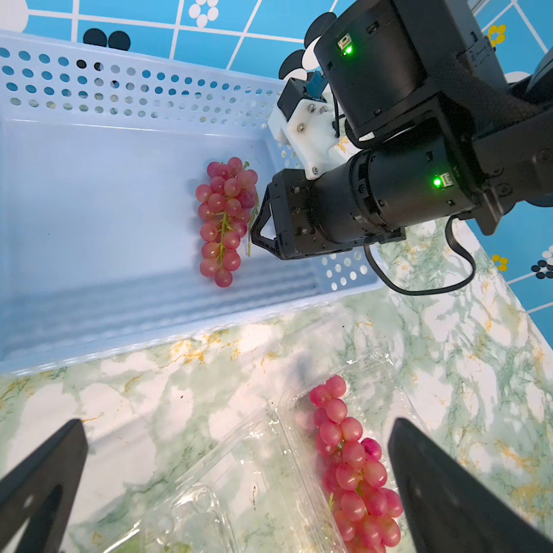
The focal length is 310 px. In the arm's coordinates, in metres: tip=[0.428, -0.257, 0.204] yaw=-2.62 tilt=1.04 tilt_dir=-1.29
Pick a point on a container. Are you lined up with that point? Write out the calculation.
Container: pixel (249, 502)
Spot straight below the gripper: (142, 443)
Gap right in the picture ≈ 0.092 m
Gap up in the picture ≈ -0.039 m
Picture right, in the arm's axes = (cos(yaw), sin(yaw)) = (cos(-2.62), sin(-2.62)) = (-0.867, -0.498)
Picture up, in the arm's axes = (-sin(yaw), cos(yaw)) = (0.498, -0.867)
Move = gap right × picture right + gap up × picture up = 0.092 × (-0.867, -0.498) + (-0.039) × (0.498, -0.867) = (-0.099, -0.012) m
New position = tip + move = (0.428, -0.257) + (-0.099, -0.012) = (0.329, -0.269) m
Length of the move = √((-0.099)² + (-0.012)²) = 0.100 m
Lined up (within 0.02 m)? 0.100 ≥ 0.02, so no
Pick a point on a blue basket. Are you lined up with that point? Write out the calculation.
Blue basket: pixel (83, 135)
Spot straight below the gripper: (142, 443)
Gap right in the picture ≈ -0.102 m
Gap up in the picture ≈ 0.273 m
Picture right, in the arm's axes = (cos(yaw), sin(yaw)) = (cos(-2.62), sin(-2.62)) = (-0.867, -0.498)
Picture up, in the arm's axes = (-sin(yaw), cos(yaw)) = (0.498, -0.867)
Move = gap right × picture right + gap up × picture up = -0.102 × (-0.867, -0.498) + 0.273 × (0.498, -0.867) = (0.224, -0.186) m
New position = tip + move = (0.428, -0.257) + (0.224, -0.186) = (0.652, -0.443) m
Length of the move = √(0.224² + (-0.186)²) = 0.291 m
Lined up (within 0.02 m)? 0.291 ≥ 0.02, so no
